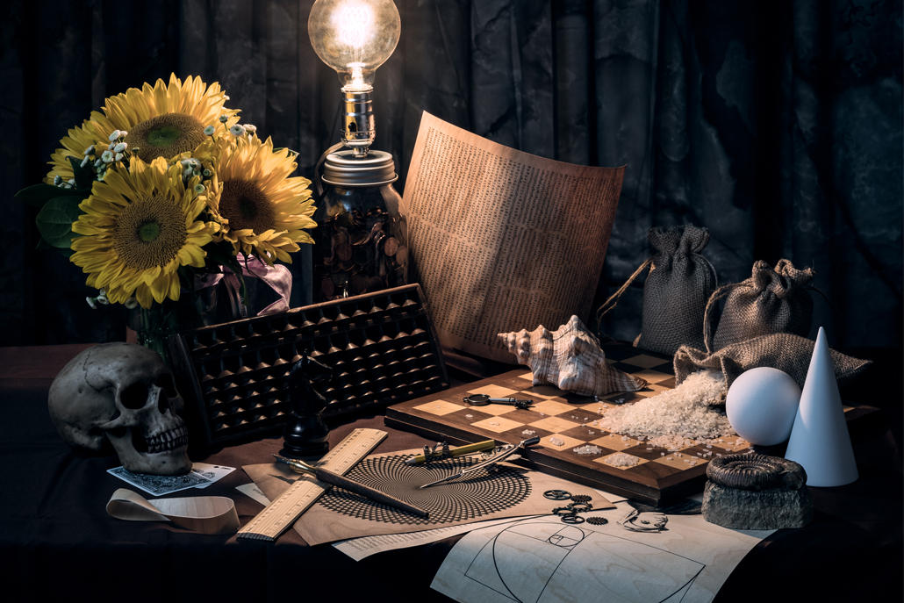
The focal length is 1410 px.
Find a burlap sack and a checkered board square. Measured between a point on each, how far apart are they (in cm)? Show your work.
Burlap sack: at (764, 355), depth ≈ 169.4 cm
Checkered board square: at (574, 431), depth ≈ 163.2 cm
Offset in the image plane ≈ 25.0 cm
Depth offset = 169.4 - 163.2 = 6.2 cm
Total distance = sqrt(offset in the image plane^2 + depth offset^2) = sqrt(25.0^2 + 6.2^2) = 25.8 cm
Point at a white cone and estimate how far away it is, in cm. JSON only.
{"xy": [822, 425], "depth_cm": 153.2}
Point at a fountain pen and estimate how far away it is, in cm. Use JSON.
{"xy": [351, 485], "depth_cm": 150.0}
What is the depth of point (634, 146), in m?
2.193
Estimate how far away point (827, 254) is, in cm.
216.3
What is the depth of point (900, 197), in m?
2.109
